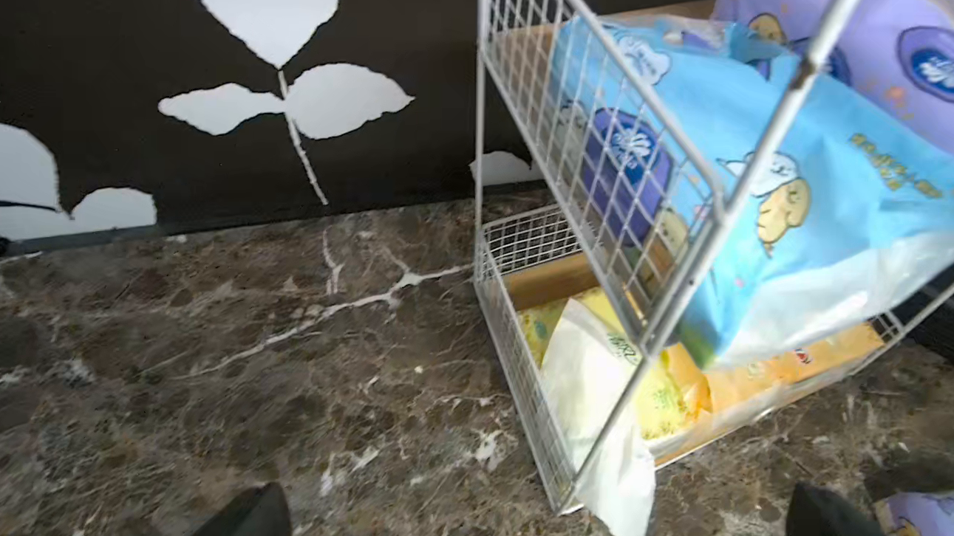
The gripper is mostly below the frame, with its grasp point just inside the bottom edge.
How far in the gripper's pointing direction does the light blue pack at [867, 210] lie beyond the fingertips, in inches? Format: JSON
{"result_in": 2.8}
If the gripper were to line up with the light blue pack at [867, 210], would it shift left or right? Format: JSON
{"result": "right"}
